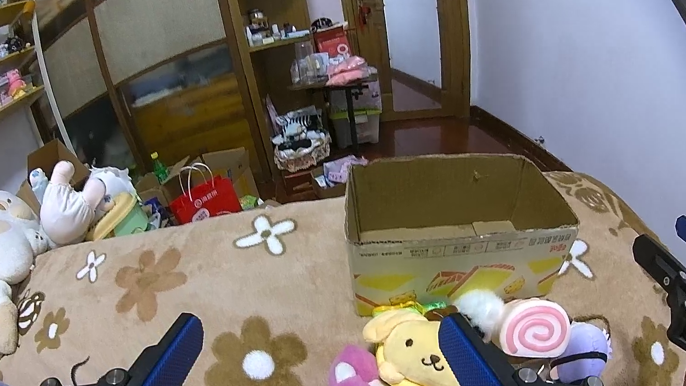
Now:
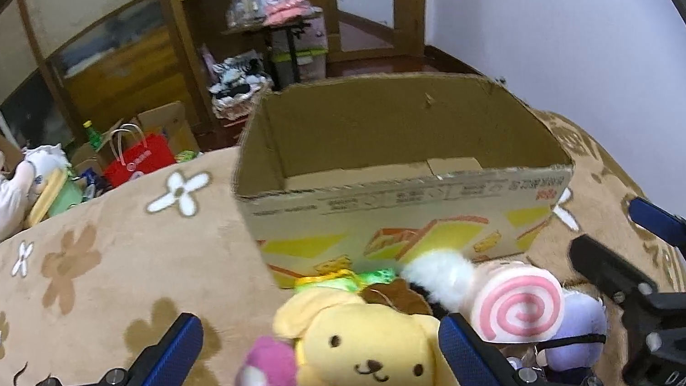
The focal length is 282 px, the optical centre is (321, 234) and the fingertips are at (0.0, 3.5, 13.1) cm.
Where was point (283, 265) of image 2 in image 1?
[368, 296]
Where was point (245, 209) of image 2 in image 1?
[353, 251]
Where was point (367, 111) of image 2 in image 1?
[430, 183]
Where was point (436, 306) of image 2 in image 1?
[475, 329]
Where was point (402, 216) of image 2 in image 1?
[455, 262]
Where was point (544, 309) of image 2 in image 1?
[553, 331]
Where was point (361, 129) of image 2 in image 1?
[424, 197]
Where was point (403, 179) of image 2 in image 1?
[457, 237]
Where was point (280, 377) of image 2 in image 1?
[364, 372]
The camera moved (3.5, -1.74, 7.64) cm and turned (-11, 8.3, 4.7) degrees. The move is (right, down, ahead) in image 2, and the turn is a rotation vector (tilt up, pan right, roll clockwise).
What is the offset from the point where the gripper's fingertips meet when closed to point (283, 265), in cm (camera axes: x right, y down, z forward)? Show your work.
Same point in image 1: (368, 296)
Lens distortion: small
Without the rotation = (368, 296) rotated by (11, -8.3, -4.7) degrees = (329, 238)
Shift in x = 329 − 283 = 46 px
Pixels from centre = 329 − 321 = 8 px
Depth = (focal length × move right − pixels from centre × move ahead) ÷ shift = (282 × 3.5 − 8 × 7.64) ÷ 46 = (987 − 61.12) ÷ 46 = 925.88 ÷ 46 = 20.1 cm
Right of the camera = (x − centre x) × depth ÷ focal length = (283 − 321) × 20.1 ÷ 282 = -2.7 cm
Down from the camera = (y − centre y) × depth ÷ focal length = (265 − 234) × 20.1 ÷ 282 = 2.2 cm
From the fingertips = (right, down, depth) − fingertips = (-2.7, 2.2, 20.1) − (0.0, 3.5, 13.1) = (-2.7, -1.3, 7.0) cm
Between the fingers? no
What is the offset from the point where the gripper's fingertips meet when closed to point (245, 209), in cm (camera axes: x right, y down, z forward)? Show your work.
Same point in image 1: (353, 251)
Lens distortion: small
Without the rotation = (353, 251) rotated by (11, -8.3, -4.7) degrees = (311, 196)
Shift in x = 311 − 245 = 66 px
Pixels from centre = 311 − 321 = -10 px
Depth = (focal length × move right − pixels from centre × move ahead) ÷ shift = (282 × 3.5 − (-10) × 7.64) ÷ 66 = (987 − (-76.4)) ÷ 66 = 1063.4 ÷ 66 = 16.1 cm
Right of the camera ≈ -4.5 cm
Down from the camera ≈ -1.5 cm
From the fingertips = (right, down, depth) − fingertips = (-4.5, -1.5, 16.1) − (0.0, 3.5, 13.1) = (-4.5, -5.0, 3.0) cm
Between the fingers? no
